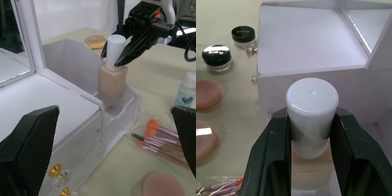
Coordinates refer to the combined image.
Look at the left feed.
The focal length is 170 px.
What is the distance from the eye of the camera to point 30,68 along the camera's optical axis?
0.238 metres

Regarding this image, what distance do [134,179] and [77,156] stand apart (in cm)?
11.0

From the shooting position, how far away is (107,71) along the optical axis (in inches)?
9.83

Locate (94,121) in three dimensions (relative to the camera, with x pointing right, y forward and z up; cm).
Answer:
(-0.4, 19.1, -2.7)

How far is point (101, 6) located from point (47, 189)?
121.7 centimetres

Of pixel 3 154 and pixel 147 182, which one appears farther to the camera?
pixel 147 182

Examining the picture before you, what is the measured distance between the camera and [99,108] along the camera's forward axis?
19.2cm

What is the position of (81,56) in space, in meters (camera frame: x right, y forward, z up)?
(-0.034, 0.332, 0.083)

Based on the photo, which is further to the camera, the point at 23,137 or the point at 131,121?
the point at 131,121

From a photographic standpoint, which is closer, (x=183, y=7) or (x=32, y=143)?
(x=32, y=143)

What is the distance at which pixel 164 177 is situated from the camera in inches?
9.14

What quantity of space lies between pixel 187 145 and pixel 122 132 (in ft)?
0.718

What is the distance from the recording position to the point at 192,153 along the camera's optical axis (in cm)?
7.9

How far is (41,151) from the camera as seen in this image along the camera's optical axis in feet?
0.244

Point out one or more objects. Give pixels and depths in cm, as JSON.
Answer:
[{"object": "larger bottle", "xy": [113, 80], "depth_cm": 25.3}]

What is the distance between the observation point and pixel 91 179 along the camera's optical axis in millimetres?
243

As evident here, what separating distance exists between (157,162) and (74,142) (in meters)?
0.163

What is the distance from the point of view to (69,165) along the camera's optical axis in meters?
0.181
